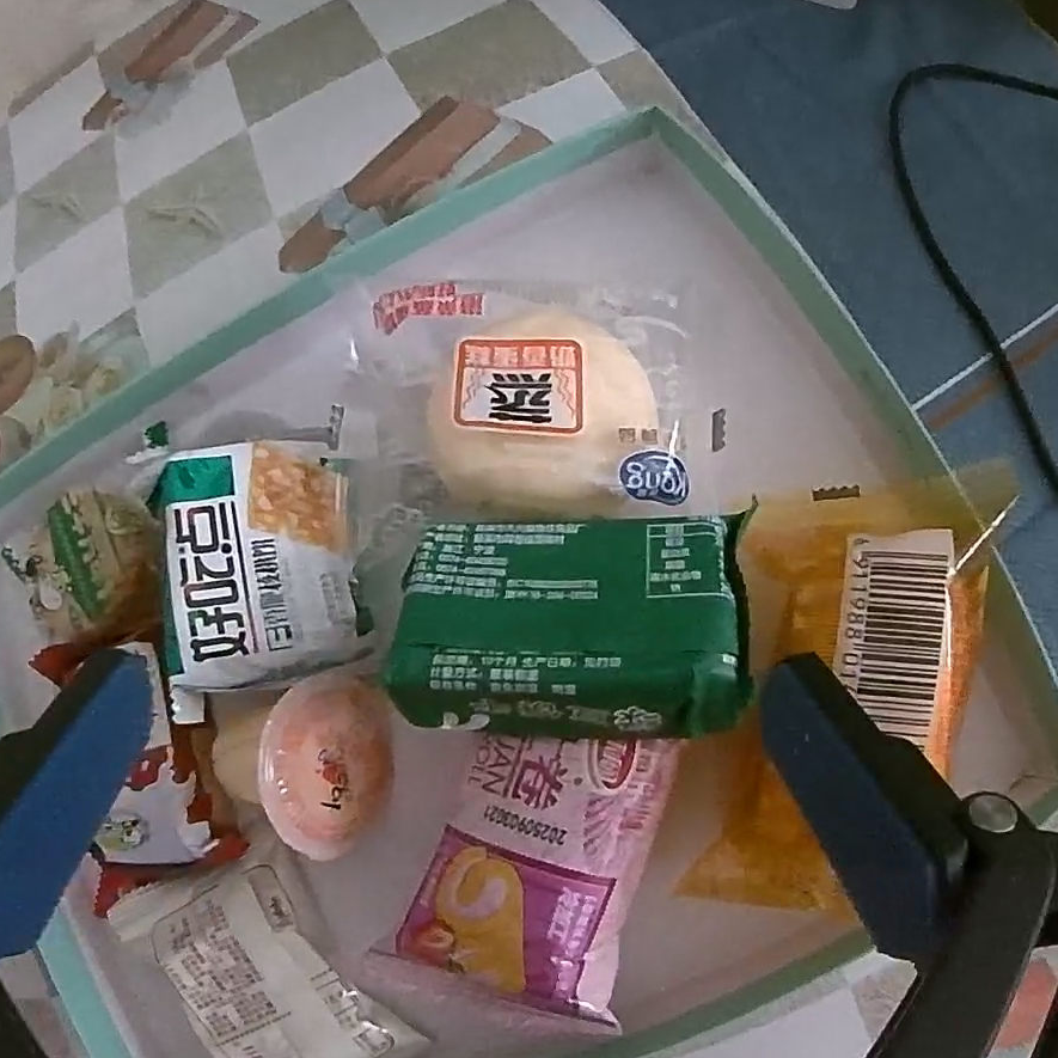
Query: Judging from the image, how far is the pink packet at column 526, row 893 from the round bun at column 519, row 472?
A: 15.4 cm
B: 9.5 cm
C: 40.9 cm
D: 25.1 cm
Result: B
Query: Say the depth of the round bun at column 519, row 472.
A: 8.0 cm
B: 16.5 cm
Result: B
Query: How much jaw opening does the green packet at column 579, row 629 require?
A: 4.6 cm
B: 2.2 cm
C: 1.1 cm
D: 9.5 cm
Result: A
